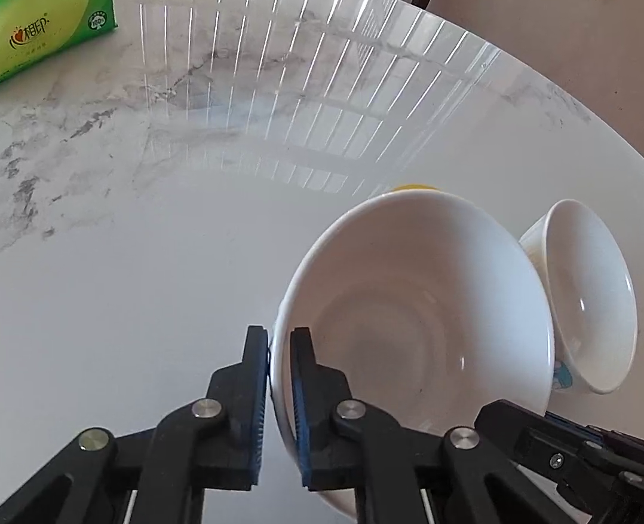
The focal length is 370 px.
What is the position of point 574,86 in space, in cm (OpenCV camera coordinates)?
(93.1, -59.3, 97.1)

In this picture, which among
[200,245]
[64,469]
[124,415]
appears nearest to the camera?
[64,469]

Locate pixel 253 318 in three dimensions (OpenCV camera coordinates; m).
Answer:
(-0.031, 0.026, 0.166)

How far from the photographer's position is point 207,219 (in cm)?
17.6

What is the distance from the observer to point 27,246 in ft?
0.456

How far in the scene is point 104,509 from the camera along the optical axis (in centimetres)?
5.1

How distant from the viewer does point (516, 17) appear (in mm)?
784

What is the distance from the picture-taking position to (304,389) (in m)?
0.091

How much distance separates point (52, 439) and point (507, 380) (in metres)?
0.203

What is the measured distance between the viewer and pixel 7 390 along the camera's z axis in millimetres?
114

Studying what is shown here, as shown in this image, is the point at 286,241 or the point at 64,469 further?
the point at 286,241

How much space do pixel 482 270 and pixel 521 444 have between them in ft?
0.249

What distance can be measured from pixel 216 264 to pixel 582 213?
0.723ft

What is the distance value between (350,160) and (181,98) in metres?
0.112

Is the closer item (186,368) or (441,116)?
(186,368)

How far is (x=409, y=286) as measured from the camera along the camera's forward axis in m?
0.163

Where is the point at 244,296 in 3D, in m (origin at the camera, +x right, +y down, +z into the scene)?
(-0.036, 0.016, 0.168)

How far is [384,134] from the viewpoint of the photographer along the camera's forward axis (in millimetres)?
237

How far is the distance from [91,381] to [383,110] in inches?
9.71

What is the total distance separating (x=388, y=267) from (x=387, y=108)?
5.87 inches

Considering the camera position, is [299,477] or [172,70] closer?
[299,477]

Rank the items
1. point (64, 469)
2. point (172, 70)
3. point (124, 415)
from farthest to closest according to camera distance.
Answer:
point (172, 70) → point (124, 415) → point (64, 469)

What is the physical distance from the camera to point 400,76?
272 millimetres
